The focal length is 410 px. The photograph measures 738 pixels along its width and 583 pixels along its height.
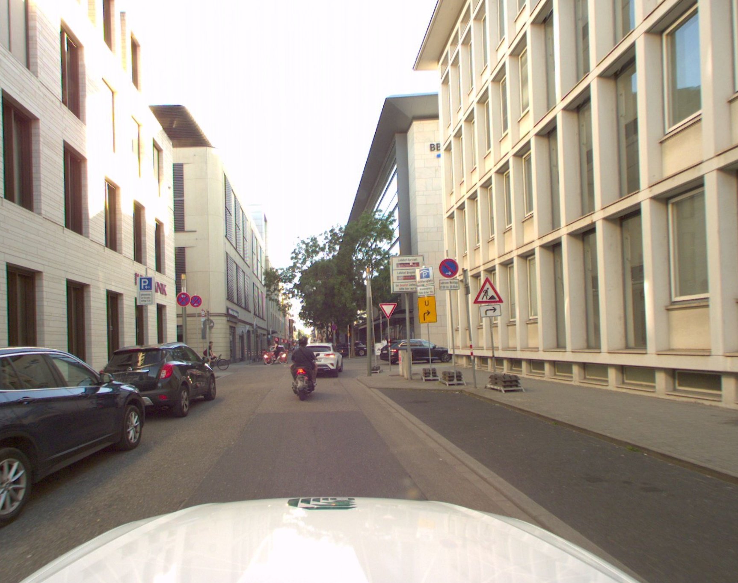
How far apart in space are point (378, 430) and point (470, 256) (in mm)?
12410

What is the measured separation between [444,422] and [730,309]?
4.90 meters

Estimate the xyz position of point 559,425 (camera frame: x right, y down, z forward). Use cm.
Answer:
(307, 219, 707)

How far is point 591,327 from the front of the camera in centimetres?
1150

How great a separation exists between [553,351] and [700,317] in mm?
4123

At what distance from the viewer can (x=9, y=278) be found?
925 centimetres

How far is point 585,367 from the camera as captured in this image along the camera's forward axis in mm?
11272

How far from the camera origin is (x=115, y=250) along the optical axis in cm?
1491

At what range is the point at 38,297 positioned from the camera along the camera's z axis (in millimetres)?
10033

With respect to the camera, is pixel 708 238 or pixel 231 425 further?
pixel 708 238

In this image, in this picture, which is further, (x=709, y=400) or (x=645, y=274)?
(x=645, y=274)

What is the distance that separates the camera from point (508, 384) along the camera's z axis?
1073cm

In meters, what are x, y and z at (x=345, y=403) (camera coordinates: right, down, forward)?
(-0.63, 2.73, 9.97)

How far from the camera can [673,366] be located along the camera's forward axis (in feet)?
27.5

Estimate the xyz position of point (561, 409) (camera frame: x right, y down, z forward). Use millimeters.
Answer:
(3441, 2158, 7891)

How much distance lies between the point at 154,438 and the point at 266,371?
1504cm

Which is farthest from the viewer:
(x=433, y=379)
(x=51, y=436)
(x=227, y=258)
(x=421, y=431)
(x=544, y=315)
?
(x=227, y=258)

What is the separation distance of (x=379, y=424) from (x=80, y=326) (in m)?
10.7

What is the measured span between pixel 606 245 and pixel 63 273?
14145 millimetres

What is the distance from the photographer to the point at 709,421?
256 inches

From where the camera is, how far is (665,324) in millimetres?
8872

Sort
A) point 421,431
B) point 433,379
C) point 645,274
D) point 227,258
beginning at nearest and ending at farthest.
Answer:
point 421,431, point 645,274, point 433,379, point 227,258

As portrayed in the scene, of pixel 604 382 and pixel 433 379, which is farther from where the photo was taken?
pixel 433 379
